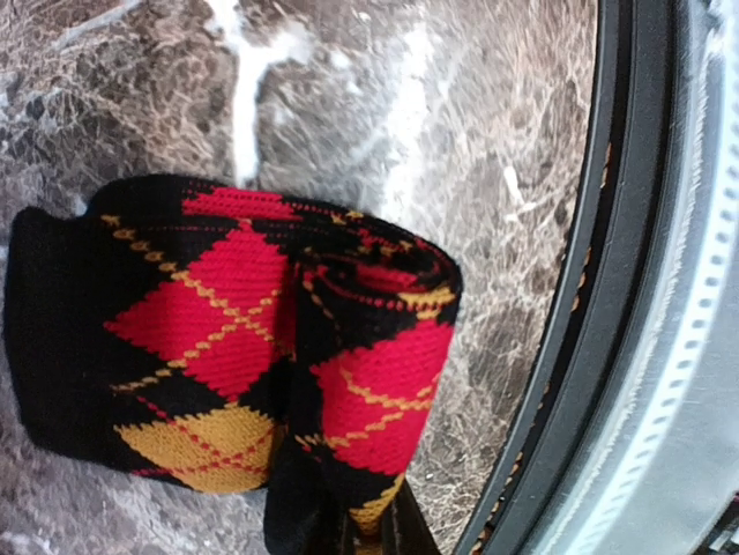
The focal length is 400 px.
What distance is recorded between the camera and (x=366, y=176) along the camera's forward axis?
93 millimetres

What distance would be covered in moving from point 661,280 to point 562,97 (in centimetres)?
8.7

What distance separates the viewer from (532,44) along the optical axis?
9.3cm

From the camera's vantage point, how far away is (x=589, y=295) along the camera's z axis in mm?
124

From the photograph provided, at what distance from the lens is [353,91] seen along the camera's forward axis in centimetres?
8.7

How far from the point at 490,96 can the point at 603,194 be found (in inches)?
2.17

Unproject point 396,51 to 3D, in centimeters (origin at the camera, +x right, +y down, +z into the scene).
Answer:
(0.9, -5.6, 8.6)

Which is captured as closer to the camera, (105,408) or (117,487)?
(105,408)

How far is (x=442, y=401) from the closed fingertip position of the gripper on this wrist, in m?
0.039

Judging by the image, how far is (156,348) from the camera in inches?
2.96

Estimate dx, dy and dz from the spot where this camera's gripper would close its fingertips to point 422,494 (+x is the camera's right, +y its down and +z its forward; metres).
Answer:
(0.021, 0.027, 0.040)

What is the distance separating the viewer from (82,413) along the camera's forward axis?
81 mm

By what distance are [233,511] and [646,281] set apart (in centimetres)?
17.4

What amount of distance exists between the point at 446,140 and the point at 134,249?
78 millimetres

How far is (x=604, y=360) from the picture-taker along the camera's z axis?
0.134 meters

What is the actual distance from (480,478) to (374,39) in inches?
5.91

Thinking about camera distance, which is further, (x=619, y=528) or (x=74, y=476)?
(x=619, y=528)

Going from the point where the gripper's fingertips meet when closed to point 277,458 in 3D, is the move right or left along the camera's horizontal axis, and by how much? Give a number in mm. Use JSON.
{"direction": "left", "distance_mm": 23}

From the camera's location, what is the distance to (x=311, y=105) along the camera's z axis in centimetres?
8.6

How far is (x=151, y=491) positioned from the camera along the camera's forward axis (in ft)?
0.341

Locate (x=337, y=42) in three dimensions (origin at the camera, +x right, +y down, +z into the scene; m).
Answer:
(-0.005, -0.056, 0.082)

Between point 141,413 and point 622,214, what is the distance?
0.157 m

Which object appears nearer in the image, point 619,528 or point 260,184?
point 260,184

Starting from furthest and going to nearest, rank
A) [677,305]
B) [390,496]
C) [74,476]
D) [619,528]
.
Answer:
[619,528] → [677,305] → [74,476] → [390,496]

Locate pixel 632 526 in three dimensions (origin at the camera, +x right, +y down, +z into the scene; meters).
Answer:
(0.194, 0.176, 0.198)

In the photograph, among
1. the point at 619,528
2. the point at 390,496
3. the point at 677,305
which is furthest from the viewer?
the point at 619,528

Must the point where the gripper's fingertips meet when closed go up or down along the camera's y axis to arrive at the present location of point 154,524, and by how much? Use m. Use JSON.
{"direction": "down", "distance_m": 0.034}
